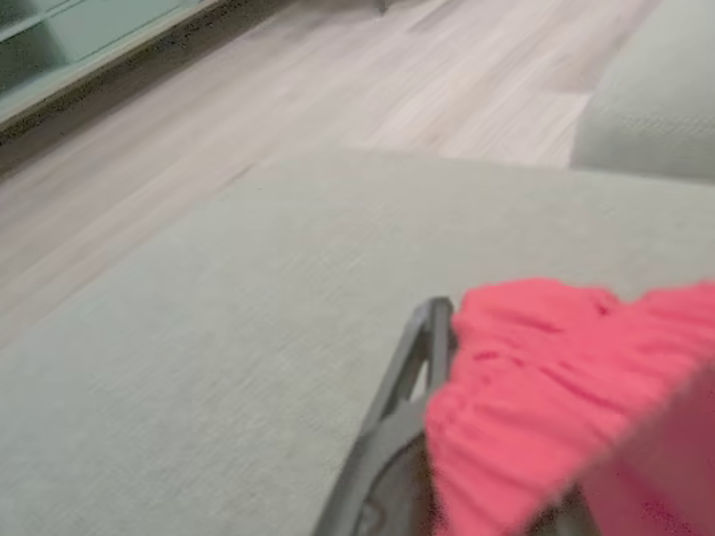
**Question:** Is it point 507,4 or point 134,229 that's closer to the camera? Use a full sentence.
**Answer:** When point 507,4 and point 134,229 are compared by distance to the camera, the closer is point 134,229.

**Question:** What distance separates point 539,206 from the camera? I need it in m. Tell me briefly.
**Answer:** The range from the camera to point 539,206 is 0.37m.

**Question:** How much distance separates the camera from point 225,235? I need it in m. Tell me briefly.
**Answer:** In camera coordinates, point 225,235 has a depth of 0.47m.

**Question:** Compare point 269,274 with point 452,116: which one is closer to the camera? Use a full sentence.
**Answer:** Of point 269,274 and point 452,116, the one in front from the camera's view is point 269,274.

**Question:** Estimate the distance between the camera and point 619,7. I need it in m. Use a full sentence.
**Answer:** Seen from the camera, point 619,7 lies at a depth of 1.50m.

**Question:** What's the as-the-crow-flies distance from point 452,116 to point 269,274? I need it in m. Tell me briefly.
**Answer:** distance from point 452,116 to point 269,274 is roughly 1.02m

